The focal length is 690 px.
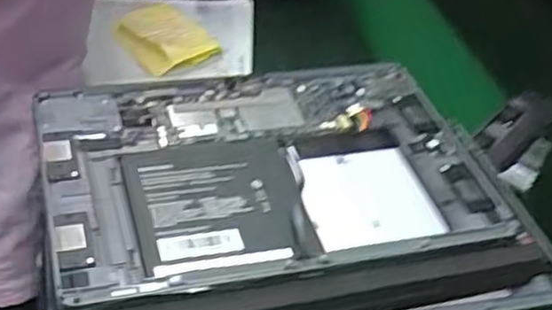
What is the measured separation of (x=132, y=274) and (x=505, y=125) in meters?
0.539

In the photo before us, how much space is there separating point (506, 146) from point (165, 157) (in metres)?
0.453

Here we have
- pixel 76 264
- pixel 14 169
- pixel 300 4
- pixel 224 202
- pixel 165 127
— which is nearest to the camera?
pixel 76 264

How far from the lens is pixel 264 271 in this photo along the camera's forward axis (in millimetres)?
355

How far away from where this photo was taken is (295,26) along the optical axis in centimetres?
103.5

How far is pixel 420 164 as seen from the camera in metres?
0.439

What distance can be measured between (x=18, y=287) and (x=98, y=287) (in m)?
0.494

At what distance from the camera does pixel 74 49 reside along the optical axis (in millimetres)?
723

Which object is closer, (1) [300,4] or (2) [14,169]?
(2) [14,169]

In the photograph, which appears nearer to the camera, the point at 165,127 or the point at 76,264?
the point at 76,264

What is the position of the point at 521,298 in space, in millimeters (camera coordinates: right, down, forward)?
(137, 81, 397)

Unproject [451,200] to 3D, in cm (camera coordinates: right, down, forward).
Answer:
(10.3, 2.7, 41.8)

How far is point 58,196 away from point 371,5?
74.8 cm

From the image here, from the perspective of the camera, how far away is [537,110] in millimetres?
780

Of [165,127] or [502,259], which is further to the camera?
[165,127]

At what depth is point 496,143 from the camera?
75.2cm

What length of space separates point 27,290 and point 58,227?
46.3 cm

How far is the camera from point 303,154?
42.3 centimetres

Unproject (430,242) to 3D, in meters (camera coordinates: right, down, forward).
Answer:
(0.085, 0.048, 0.387)

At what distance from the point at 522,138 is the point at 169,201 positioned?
486mm

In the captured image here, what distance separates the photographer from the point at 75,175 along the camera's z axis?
387mm

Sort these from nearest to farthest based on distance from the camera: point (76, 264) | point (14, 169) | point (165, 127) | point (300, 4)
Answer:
point (76, 264)
point (165, 127)
point (14, 169)
point (300, 4)

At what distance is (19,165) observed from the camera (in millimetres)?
657
